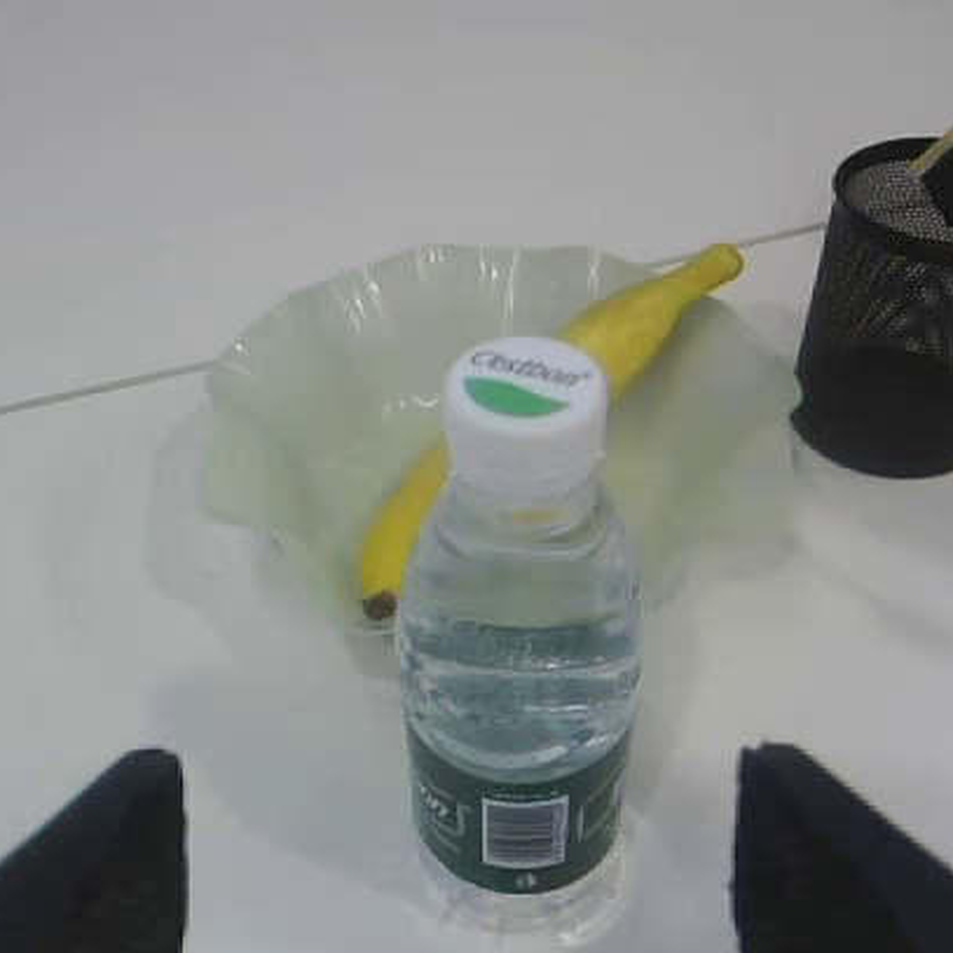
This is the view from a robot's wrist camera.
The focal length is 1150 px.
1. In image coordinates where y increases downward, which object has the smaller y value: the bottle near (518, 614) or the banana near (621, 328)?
the banana
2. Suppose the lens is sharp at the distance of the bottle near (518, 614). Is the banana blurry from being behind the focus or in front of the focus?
behind the focus
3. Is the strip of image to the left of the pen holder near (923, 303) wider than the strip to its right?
yes
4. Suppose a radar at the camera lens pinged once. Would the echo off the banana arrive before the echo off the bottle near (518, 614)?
no
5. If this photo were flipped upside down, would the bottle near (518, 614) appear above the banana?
yes
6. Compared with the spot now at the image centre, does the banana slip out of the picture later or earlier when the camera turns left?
earlier
